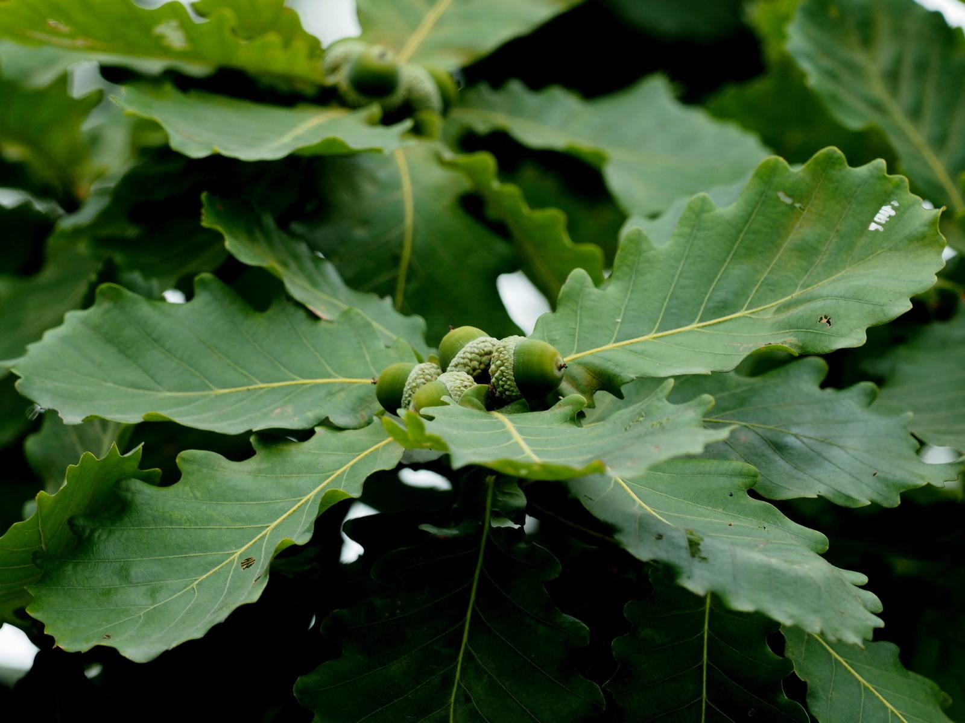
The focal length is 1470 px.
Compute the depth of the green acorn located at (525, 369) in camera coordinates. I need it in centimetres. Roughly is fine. 37 centimeters
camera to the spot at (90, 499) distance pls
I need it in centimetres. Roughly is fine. 37 centimeters
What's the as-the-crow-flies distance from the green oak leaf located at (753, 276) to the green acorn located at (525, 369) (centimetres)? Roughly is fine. 7 centimeters
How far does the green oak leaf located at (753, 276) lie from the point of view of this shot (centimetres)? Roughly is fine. 39 centimeters
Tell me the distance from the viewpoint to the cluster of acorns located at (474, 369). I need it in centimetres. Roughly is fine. 39 centimeters
